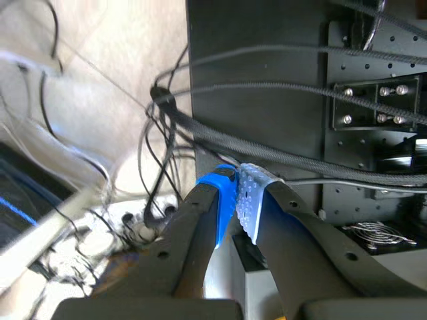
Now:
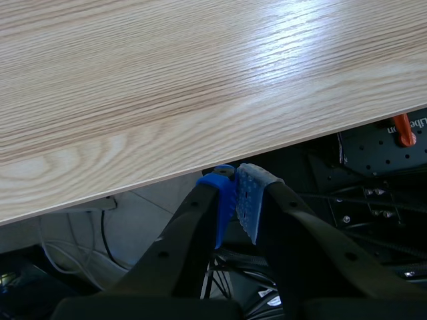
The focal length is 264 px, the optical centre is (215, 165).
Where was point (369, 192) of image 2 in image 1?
[386, 92]
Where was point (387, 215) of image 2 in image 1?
[399, 121]
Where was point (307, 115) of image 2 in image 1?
out of view
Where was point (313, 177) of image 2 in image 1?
[326, 61]
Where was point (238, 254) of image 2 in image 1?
[213, 131]
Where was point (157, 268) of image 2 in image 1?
on the gripper
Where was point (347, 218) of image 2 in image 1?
[348, 118]
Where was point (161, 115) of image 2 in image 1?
out of view
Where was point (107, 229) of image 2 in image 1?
[47, 98]
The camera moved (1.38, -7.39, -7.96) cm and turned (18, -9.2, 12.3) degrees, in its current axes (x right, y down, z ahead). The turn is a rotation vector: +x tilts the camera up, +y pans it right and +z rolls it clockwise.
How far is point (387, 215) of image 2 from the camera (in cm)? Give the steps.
Match in image 1: (399, 121)
Lens distortion: small
Corrected for the turn = (399, 121) rotated by (-18, 9.2, -12.3) degrees = (457, 157)
Disparity in x = 457 − 387 = 70 px
Pixels from centre = 457 − 215 = 242 px
Depth = (focal length × move right − pixels from centre × move ahead) / disparity = (264 × 1.38 − 242 × (-7.96)) / 70 = (364.32 − (-1926.32)) / 70 = 2290.64 / 70 = 32.7 cm
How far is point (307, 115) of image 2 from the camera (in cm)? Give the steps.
Match in image 1: out of view, so can't triangulate
Depth ≈ 16.8 cm
